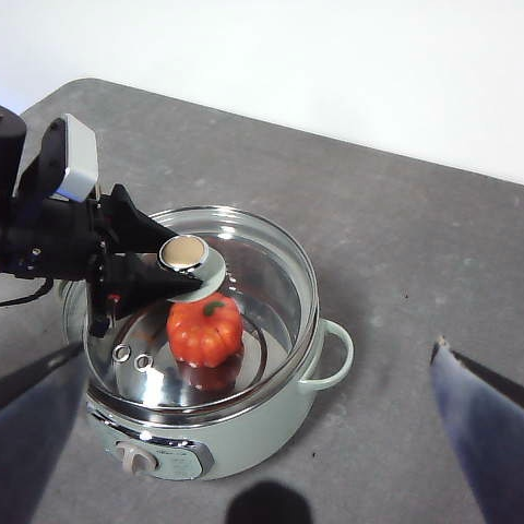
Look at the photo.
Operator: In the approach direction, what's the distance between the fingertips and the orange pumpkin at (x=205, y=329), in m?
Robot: About 0.310 meters.
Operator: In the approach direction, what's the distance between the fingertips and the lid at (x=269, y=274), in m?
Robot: About 0.380 meters.
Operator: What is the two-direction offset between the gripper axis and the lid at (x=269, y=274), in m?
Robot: Shift 0.010 meters right and 0.136 meters down.
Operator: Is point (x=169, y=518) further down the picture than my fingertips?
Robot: Yes.
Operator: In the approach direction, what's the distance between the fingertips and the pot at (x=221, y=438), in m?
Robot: About 0.210 meters.
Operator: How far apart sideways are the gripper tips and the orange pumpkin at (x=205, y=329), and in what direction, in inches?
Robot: I'd say 2.1 inches left.
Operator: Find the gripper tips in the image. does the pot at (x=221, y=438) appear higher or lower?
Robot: The pot at (x=221, y=438) is lower in the image.
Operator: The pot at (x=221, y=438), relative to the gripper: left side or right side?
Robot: Left for the pot at (x=221, y=438).
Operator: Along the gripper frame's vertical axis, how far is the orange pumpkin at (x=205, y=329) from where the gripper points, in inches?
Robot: You'd move 6.5 inches down.
